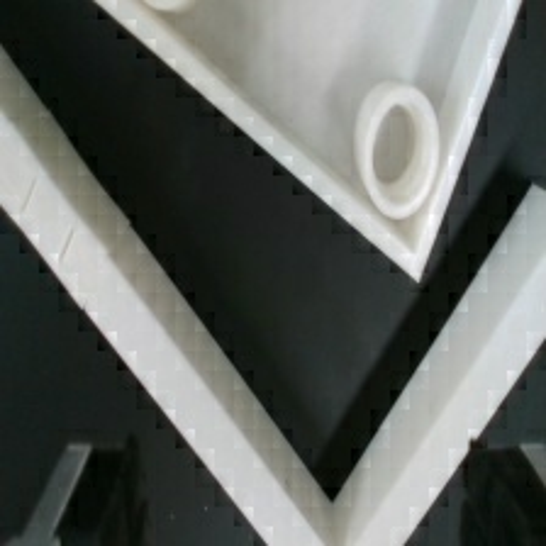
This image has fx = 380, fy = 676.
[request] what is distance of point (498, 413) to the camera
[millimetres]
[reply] Roughly 230 millimetres
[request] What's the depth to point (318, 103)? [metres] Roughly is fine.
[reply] Roughly 0.19 metres
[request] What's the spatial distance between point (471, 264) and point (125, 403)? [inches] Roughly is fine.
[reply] Roughly 8 inches
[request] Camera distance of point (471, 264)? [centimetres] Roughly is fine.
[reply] Roughly 21 centimetres
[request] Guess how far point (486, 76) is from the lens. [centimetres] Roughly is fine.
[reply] Roughly 17 centimetres
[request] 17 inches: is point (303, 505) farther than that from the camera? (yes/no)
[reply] No
